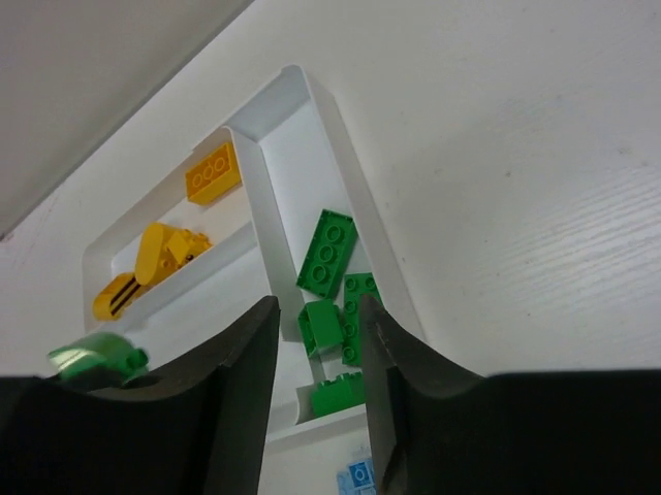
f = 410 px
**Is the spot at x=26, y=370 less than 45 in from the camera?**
Yes

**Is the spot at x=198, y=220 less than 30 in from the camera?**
Yes

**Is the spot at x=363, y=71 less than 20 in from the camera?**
Yes

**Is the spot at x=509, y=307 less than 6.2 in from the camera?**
No

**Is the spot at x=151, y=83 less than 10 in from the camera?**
No

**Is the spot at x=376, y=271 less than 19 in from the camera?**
Yes

